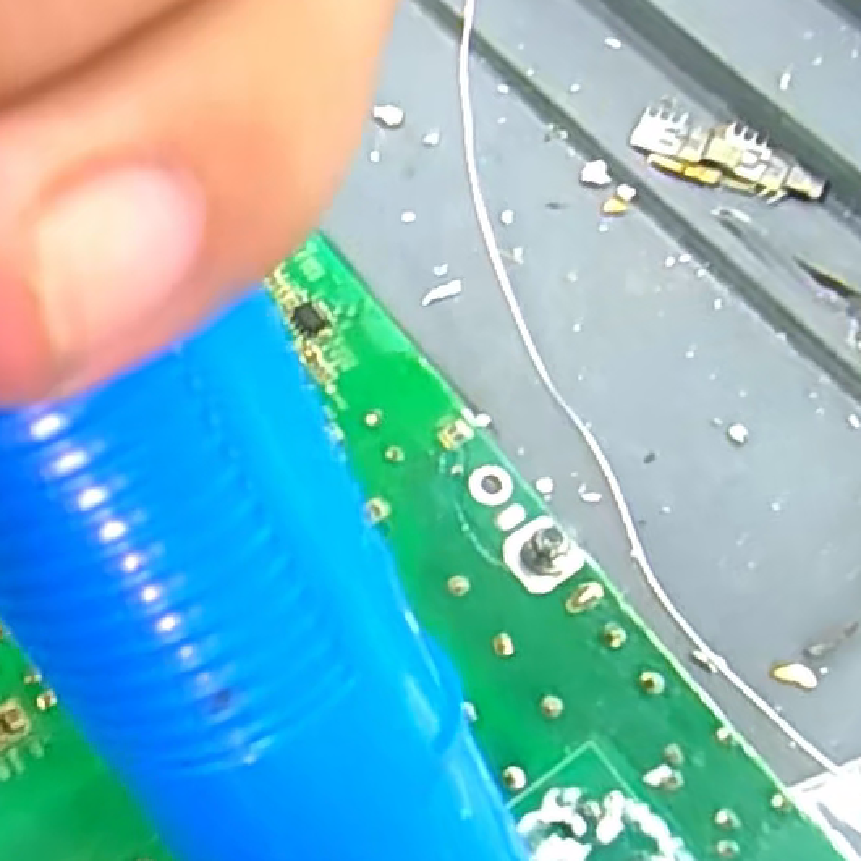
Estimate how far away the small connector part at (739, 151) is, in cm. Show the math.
Endpoints: (631, 129), (826, 186)
Actual size: about 4.4 cm
Size in the image = sqrt((826 - 631)^2 + (186 - 129)^2) = 203 px
Focal length: about 1080 px
Depth = focal length * actual size / size in the image = 1080 * 4.4 / 203 = 23.4 cm
